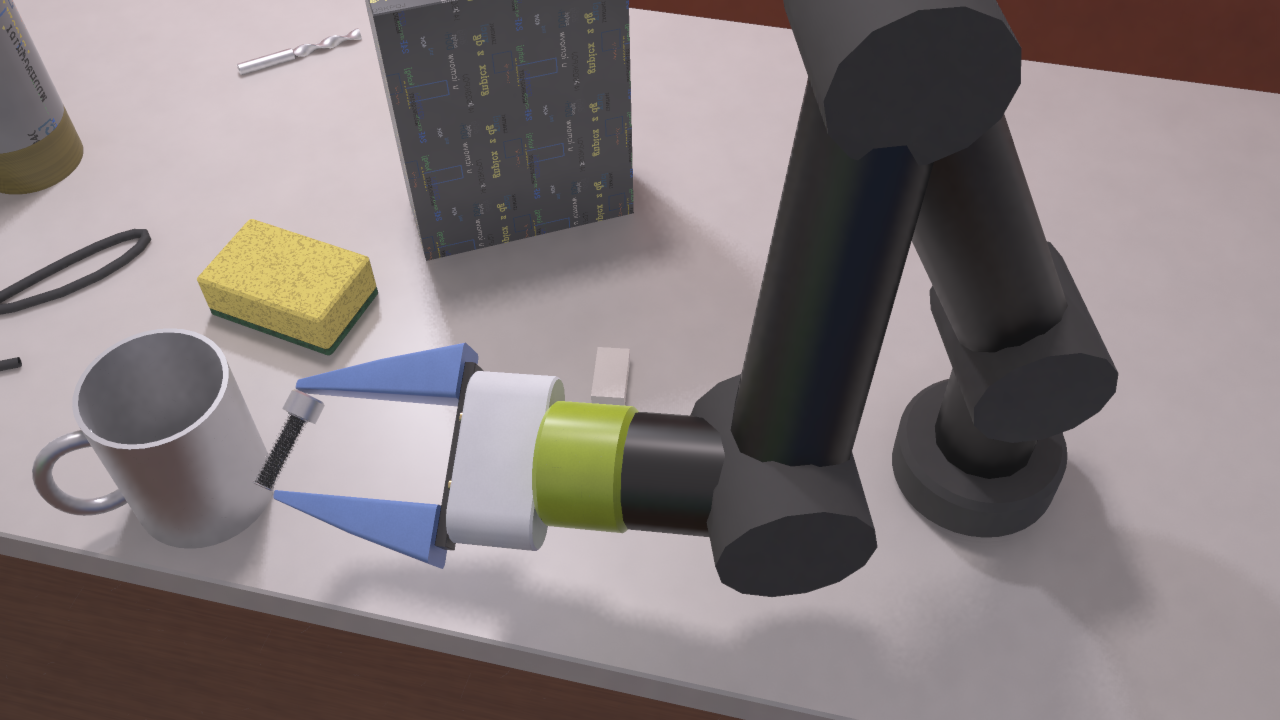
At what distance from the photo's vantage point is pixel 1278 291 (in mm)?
828

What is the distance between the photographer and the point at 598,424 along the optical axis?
0.570 metres

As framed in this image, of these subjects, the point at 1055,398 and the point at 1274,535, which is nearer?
the point at 1055,398

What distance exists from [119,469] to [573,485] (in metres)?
0.264

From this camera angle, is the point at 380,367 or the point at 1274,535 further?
the point at 1274,535

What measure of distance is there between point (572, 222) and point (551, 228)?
0.051 feet

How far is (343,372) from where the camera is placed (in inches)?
24.55

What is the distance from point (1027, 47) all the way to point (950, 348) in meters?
0.573

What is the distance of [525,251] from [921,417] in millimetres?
305

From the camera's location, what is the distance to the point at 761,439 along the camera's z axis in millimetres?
536

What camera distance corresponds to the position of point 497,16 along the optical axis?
72.1 centimetres

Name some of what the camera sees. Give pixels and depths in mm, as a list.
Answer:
- bolt (299, 415): 621 mm

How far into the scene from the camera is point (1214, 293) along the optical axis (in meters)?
0.828

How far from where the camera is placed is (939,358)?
0.795 metres

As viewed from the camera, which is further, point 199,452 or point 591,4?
point 591,4

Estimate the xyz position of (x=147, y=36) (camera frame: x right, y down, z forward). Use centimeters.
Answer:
(-41.5, -27.2, 102.3)

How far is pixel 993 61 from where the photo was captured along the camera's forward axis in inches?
17.36

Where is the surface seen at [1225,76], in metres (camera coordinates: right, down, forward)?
(0.521, -0.252, 1.082)
